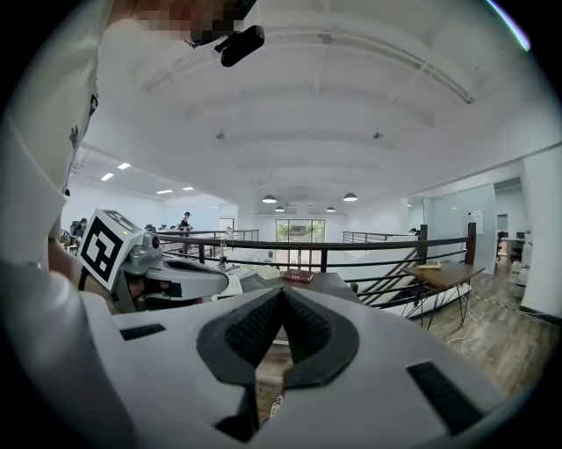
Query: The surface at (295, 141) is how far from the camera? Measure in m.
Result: 3.46 meters
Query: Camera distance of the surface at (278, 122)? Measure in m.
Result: 2.72 meters
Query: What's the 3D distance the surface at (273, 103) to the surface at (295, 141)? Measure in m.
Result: 1.42 meters
